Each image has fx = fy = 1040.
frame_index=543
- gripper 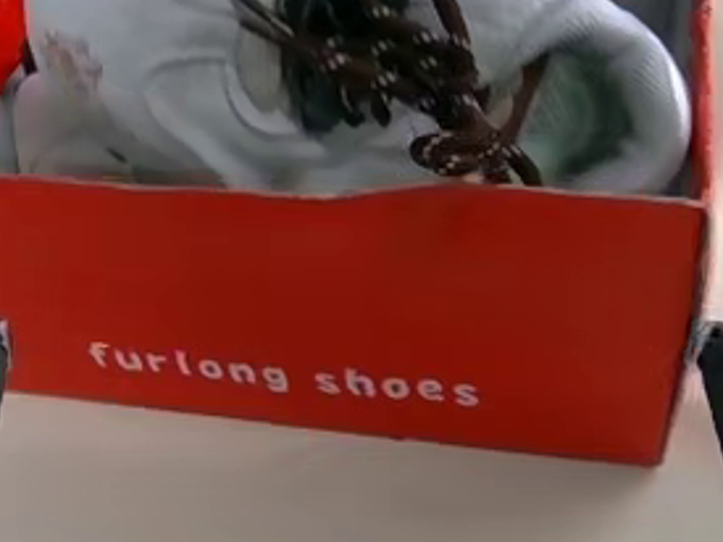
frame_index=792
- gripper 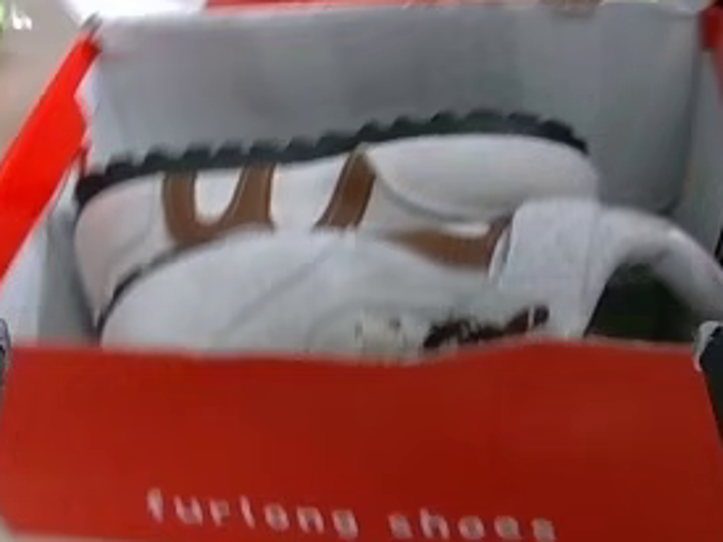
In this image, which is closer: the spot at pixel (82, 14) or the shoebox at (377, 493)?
The shoebox at (377, 493).

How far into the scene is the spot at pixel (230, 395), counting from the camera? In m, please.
It's about 0.232 meters away.

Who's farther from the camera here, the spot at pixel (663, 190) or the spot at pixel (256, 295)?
I'd go with the spot at pixel (663, 190).

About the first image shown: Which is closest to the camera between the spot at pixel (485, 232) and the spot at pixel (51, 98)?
The spot at pixel (485, 232) is in front.

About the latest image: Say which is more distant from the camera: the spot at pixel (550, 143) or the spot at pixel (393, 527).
The spot at pixel (550, 143) lies farther out.

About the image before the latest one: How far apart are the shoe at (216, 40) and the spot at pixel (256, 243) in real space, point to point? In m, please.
Best guess: 0.053 meters.

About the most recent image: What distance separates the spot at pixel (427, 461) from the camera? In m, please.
It's roughly 0.237 meters from the lens.

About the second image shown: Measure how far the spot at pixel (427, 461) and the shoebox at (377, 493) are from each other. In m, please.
Just about 0.017 meters.

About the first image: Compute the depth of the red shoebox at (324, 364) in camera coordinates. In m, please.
0.248 meters, roughly.

